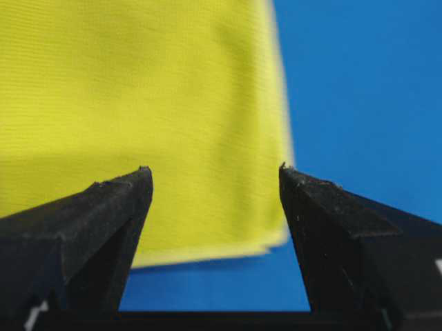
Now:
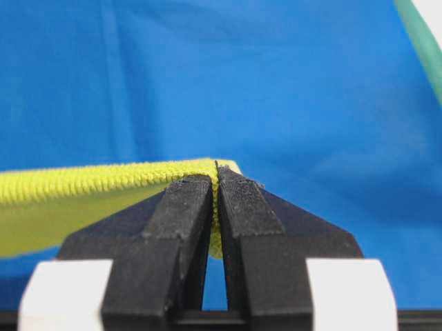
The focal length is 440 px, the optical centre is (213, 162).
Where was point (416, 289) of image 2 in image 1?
out of view
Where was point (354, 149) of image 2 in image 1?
out of view
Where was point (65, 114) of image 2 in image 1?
out of view
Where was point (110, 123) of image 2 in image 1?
out of view
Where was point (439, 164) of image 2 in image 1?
out of view
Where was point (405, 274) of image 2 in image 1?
out of view
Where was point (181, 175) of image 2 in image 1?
moved
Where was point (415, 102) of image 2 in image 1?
out of view
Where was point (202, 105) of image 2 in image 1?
out of view
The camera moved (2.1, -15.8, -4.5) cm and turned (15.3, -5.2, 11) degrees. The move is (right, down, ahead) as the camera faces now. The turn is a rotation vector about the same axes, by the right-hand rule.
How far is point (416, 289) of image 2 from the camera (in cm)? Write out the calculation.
In image 1: out of view, so can't triangulate
Depth ~ 31.6 cm
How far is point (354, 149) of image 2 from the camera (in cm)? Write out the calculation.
In image 1: out of view, so can't triangulate
Depth ~ 34.7 cm
